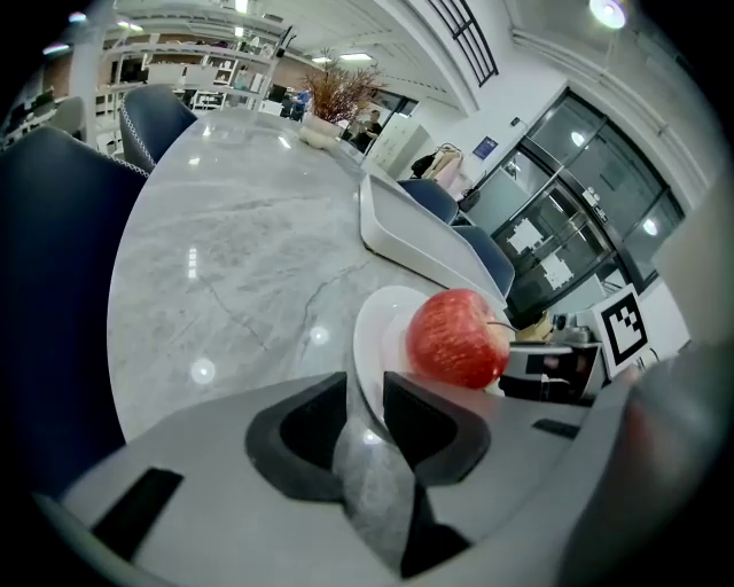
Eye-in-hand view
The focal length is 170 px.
Question: Checking: how far is the apple from my camera right now? Round it. Write 'missing' for anything that's not in the picture.
Answer: The camera is 0.10 metres from the apple.

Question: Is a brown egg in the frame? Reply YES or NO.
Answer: NO

